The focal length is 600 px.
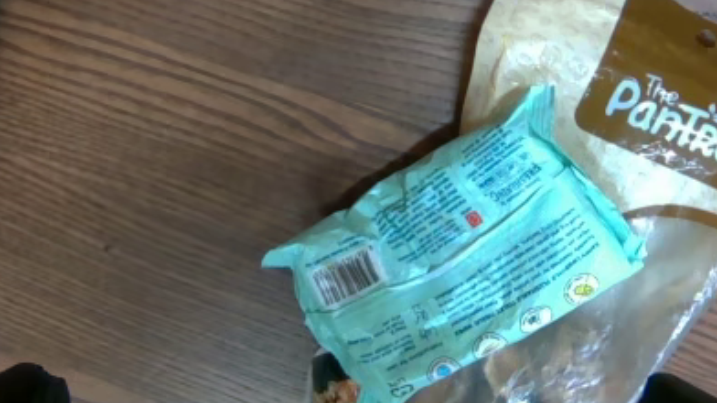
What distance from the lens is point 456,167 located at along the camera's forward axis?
21.6 cm

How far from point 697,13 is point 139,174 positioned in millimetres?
245

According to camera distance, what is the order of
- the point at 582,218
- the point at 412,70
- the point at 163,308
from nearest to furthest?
the point at 582,218 < the point at 412,70 < the point at 163,308

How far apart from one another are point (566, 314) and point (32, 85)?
24.9 centimetres

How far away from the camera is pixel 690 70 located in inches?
8.33

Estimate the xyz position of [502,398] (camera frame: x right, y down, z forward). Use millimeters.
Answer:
(54, 75, 227)

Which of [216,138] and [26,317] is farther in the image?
[26,317]

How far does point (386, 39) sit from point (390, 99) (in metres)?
0.025

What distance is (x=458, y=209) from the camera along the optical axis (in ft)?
0.715

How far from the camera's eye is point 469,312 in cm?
21.8

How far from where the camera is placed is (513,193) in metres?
0.209

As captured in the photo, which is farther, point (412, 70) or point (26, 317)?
point (26, 317)

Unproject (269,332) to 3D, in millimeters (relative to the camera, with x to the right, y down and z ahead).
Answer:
(-41, 60, 275)

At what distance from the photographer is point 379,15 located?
248mm

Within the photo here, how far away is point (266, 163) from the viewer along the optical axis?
26.2 cm

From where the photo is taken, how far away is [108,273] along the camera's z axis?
27.7 cm

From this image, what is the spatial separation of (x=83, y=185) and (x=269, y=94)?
0.322 ft

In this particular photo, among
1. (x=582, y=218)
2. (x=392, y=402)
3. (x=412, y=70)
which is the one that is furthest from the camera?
(x=412, y=70)

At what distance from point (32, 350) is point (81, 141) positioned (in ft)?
0.353

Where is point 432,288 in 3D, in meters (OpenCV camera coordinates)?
(0.027, 0.032, 0.223)

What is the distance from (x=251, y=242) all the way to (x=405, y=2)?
0.124 meters

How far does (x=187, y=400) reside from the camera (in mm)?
284
